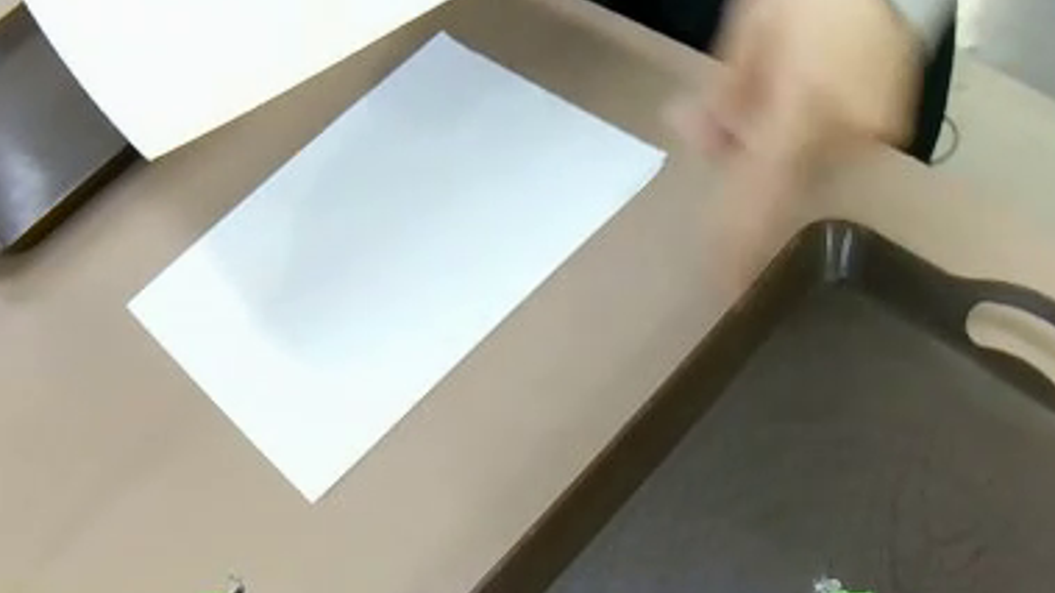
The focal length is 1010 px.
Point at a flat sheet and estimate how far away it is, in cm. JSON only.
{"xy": [399, 249], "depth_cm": 61.6}
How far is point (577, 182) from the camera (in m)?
0.62
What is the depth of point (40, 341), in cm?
62.8
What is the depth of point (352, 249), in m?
0.62
